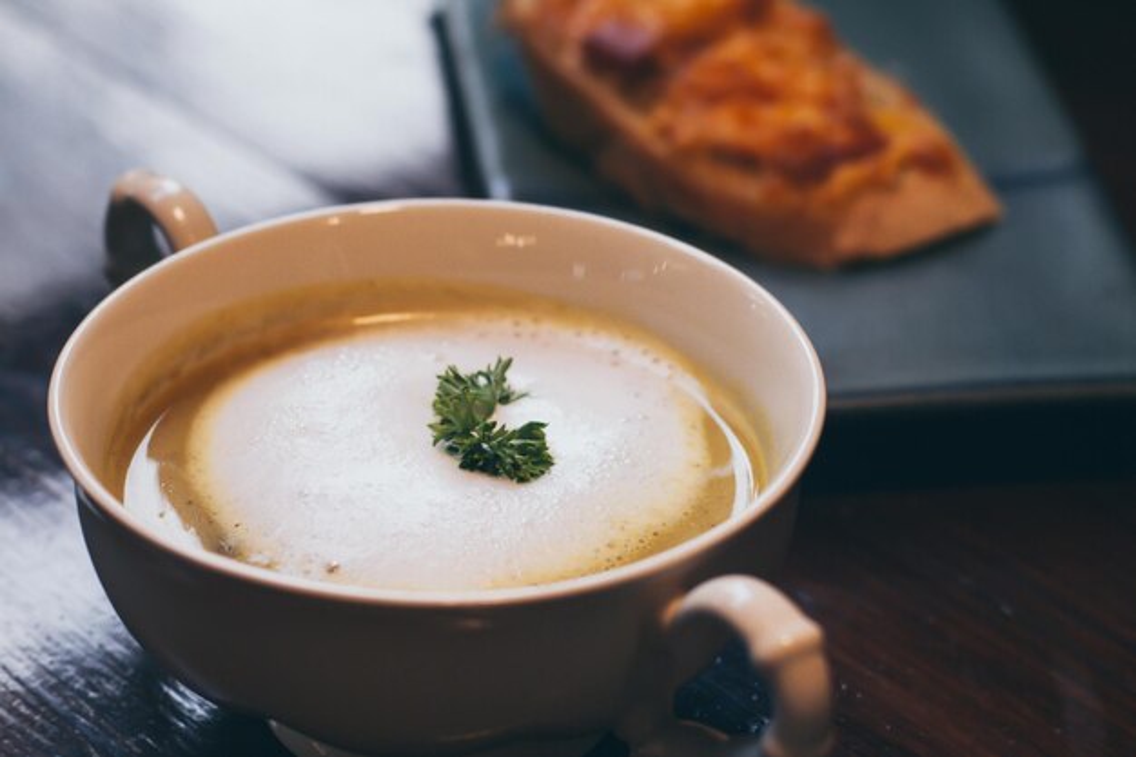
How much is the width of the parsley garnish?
1.5 centimetres

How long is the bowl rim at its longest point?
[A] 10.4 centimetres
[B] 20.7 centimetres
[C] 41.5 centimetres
A

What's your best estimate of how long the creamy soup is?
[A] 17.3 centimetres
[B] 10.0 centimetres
B

